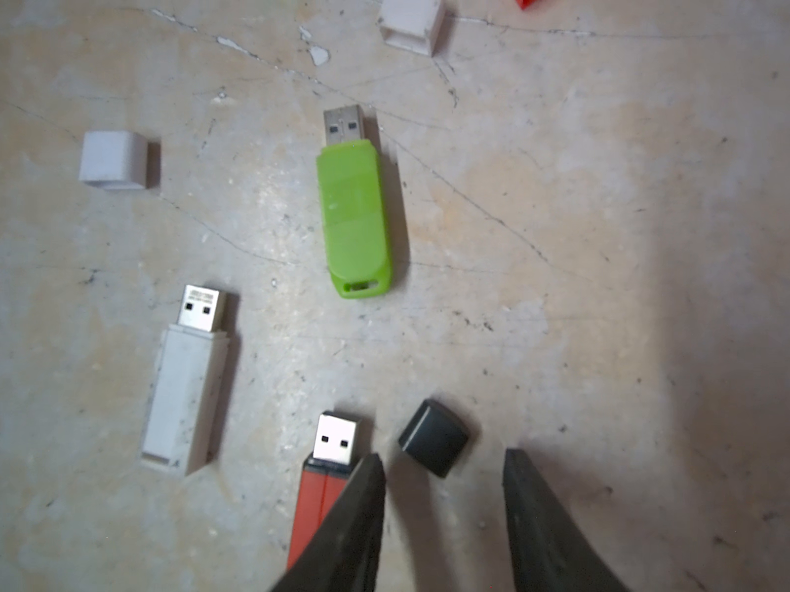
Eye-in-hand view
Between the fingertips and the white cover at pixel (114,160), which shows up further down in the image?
the fingertips
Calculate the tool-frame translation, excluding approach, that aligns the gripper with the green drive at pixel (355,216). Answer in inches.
1.0 to the left and 2.5 up
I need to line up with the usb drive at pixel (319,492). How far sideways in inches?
1.4 to the left
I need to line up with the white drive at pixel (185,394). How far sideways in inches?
3.1 to the left
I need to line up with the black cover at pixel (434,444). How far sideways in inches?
0.1 to the left
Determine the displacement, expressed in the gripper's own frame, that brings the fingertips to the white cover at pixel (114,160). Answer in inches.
4.2 to the left, 3.0 up and 2.0 forward
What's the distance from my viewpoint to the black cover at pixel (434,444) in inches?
3.9
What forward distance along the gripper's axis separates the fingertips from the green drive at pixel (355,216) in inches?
1.4
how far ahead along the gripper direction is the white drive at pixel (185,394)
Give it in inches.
0.6
